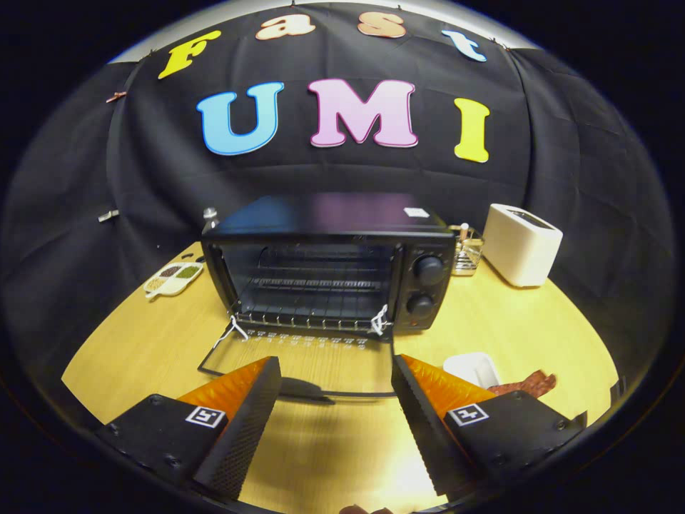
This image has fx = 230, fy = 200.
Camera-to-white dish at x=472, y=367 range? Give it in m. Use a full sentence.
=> Along the camera's viewing axis, the white dish at x=472, y=367 is 0.255 meters out.
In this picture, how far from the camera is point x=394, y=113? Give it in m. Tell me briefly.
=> From the lens, point x=394, y=113 is about 0.657 meters away.
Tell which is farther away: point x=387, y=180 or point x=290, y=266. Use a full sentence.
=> Comparing point x=387, y=180 with point x=290, y=266, the object at greater depth is point x=387, y=180.
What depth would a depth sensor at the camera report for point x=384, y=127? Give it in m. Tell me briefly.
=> The range from the camera to point x=384, y=127 is 0.684 meters.
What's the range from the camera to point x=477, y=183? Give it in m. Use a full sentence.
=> Seen from the camera, point x=477, y=183 lies at a depth of 0.785 meters.
